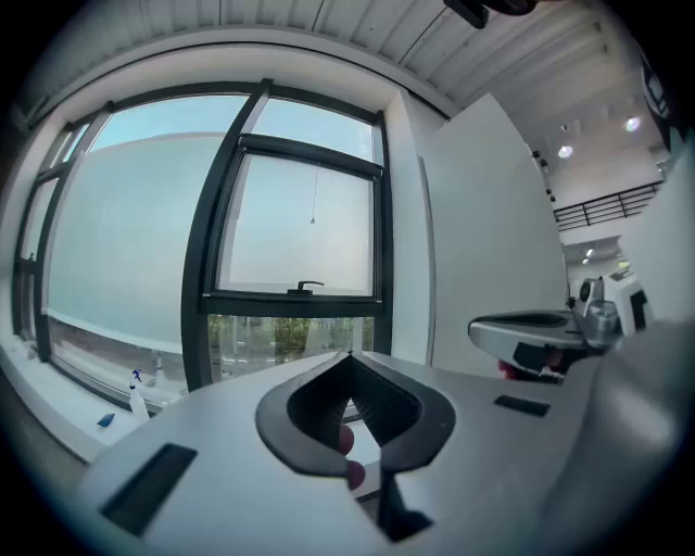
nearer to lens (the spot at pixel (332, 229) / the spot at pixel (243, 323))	The spot at pixel (243, 323).
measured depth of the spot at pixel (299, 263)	0.788 meters.
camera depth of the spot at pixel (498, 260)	0.365 meters.
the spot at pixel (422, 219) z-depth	0.675 meters.
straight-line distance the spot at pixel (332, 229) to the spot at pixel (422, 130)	0.716 meters.
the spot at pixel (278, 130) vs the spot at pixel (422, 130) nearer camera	The spot at pixel (422, 130).
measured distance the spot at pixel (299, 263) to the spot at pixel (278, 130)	0.892 meters.
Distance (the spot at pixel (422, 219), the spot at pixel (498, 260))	0.383 meters.
